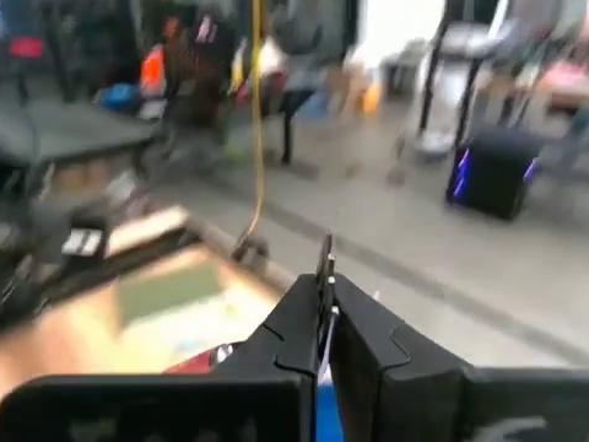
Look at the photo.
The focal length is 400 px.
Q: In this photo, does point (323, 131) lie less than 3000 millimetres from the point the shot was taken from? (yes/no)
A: no
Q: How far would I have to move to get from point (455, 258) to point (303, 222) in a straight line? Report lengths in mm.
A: 985
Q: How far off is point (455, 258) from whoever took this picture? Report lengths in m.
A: 2.363
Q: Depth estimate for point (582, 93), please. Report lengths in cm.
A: 248.1
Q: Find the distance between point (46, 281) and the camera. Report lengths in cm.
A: 69.1
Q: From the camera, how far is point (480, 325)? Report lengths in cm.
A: 186.7
